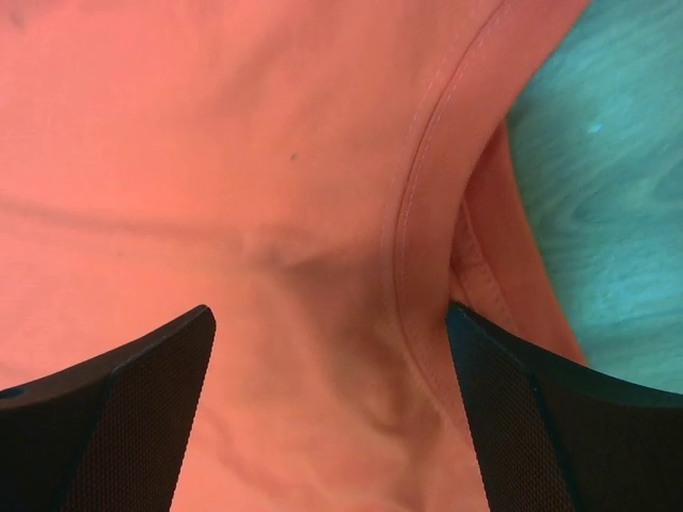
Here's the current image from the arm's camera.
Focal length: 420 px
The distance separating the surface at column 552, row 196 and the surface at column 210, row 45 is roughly 5.5 inches.
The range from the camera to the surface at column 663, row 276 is 5.0 inches.
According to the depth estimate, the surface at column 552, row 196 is 5.2 inches from the camera.
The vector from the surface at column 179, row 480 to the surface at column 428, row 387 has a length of 6.4 inches.
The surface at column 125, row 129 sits 7.6 inches from the camera.
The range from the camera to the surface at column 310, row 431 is 7.6 inches.
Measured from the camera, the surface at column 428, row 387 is 6.4 inches away.
